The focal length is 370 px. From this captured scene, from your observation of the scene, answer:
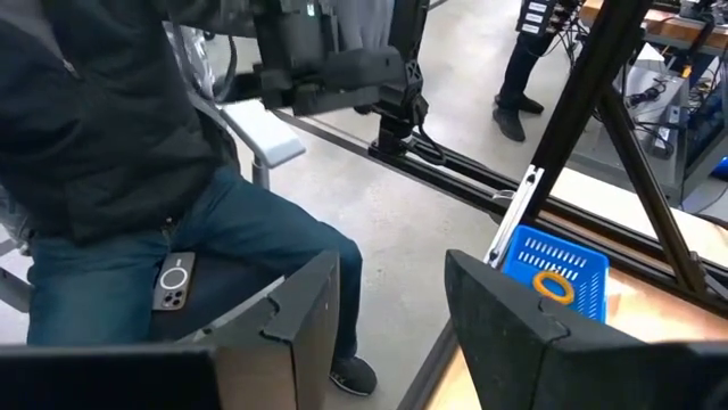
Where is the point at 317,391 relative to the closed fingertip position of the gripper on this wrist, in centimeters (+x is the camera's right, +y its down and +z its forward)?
(-2.0, 2.1, -3.2)

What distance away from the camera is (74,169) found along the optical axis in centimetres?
48.5

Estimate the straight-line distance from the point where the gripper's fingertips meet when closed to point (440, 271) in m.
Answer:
1.45

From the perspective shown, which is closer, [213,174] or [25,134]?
[25,134]

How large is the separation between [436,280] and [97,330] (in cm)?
117.7

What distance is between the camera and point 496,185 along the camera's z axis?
609 mm

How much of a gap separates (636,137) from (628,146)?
14mm

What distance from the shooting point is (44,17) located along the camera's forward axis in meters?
0.40

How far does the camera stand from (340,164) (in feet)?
6.47

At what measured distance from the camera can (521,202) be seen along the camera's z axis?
50.0cm

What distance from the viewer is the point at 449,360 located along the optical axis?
0.42 meters

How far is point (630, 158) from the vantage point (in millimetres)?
427

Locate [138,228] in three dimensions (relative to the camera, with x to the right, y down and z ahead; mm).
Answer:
(-352, 39, 576)

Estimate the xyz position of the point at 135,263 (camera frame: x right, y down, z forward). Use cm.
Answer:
(-35.4, 9.4, 57.4)

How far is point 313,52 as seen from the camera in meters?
0.30

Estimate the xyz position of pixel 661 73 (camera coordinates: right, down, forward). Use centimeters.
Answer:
(190.2, -82.4, 232.2)

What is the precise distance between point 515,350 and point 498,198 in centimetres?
53.4

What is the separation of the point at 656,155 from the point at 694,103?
659 millimetres

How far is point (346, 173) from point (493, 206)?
1.39 meters

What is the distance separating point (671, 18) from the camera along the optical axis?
127.4 cm

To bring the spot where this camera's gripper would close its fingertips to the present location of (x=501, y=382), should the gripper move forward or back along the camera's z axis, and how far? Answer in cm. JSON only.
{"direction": "back", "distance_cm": 3.5}

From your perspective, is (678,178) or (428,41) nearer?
(678,178)

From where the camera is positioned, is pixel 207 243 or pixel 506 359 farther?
pixel 207 243

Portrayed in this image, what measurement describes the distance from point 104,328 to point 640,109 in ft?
8.17

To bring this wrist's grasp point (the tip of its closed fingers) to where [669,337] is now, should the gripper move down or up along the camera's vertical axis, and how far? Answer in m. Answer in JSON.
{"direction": "down", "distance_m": 0.144}

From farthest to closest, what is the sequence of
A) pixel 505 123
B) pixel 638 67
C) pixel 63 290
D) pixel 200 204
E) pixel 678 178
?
pixel 638 67, pixel 505 123, pixel 678 178, pixel 200 204, pixel 63 290

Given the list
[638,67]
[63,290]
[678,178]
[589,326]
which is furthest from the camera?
[638,67]
